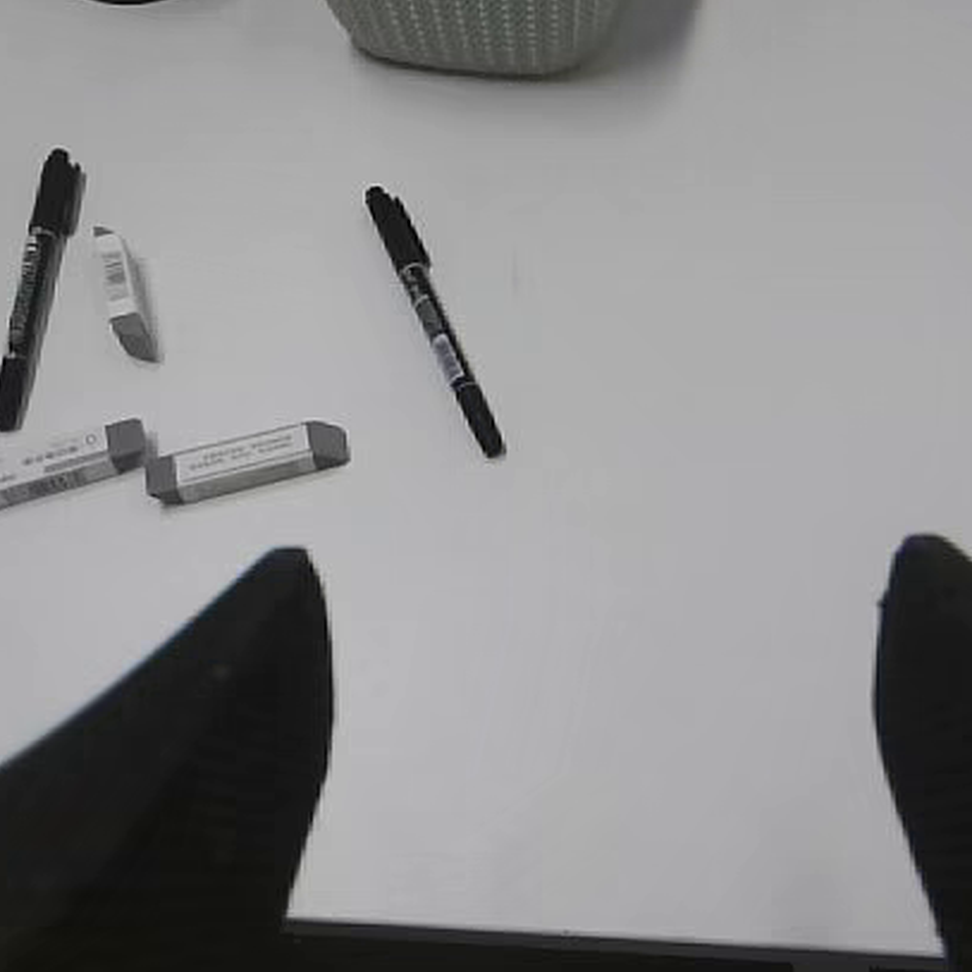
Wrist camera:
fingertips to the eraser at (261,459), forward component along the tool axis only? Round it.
The eraser at (261,459) lies ahead of the gripper tips, along the gripper axis, by 10 inches.

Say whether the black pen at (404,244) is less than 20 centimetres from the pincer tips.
no

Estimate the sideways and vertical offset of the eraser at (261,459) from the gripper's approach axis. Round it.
In gripper coordinates, pointing the fingers straight at the eraser at (261,459) calls for a shift of 4 inches left and 4 inches down.

